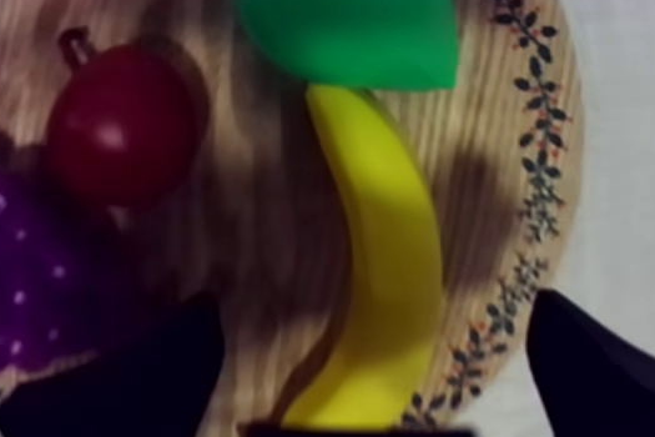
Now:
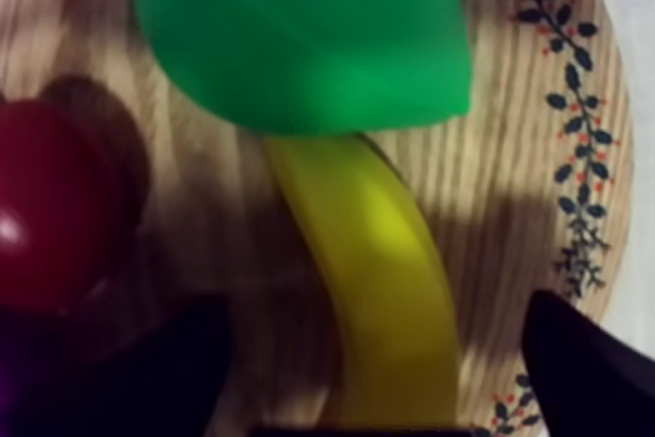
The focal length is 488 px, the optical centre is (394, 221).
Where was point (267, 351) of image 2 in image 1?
[288, 267]
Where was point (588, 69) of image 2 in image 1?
[548, 61]
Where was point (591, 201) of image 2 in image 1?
[549, 164]
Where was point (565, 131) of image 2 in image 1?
[528, 107]
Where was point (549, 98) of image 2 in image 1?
[516, 81]
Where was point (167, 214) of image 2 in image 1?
[221, 150]
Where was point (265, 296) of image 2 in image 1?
[291, 220]
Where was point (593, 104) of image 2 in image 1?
[551, 88]
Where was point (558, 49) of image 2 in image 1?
[524, 45]
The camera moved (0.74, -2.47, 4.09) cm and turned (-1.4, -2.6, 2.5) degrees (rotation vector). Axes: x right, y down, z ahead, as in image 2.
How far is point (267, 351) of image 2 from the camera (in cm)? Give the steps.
In image 1: (288, 267)
Lens distortion: too large to triangulate
Depth by eye ≈ 13.9 cm
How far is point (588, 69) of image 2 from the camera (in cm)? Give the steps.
In image 1: (548, 61)
Lens distortion: too large to triangulate
Depth by eye ≈ 13.5 cm
